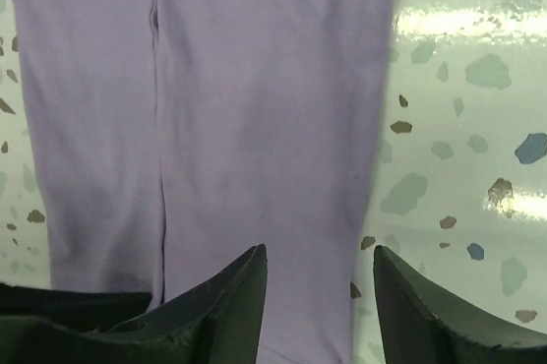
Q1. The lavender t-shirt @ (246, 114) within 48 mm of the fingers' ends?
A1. No.

